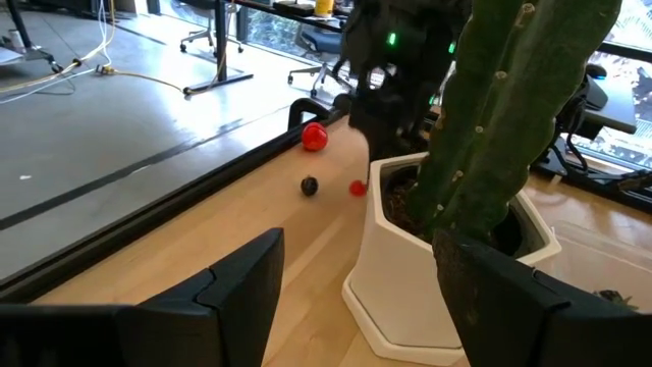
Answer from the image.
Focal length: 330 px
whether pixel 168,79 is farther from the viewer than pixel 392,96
Yes.

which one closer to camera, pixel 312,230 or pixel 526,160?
Pixel 526,160.

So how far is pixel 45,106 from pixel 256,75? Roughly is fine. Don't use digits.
Five feet.

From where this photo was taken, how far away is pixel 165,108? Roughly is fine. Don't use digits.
Seven feet.

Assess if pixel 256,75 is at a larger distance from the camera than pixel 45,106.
Yes.

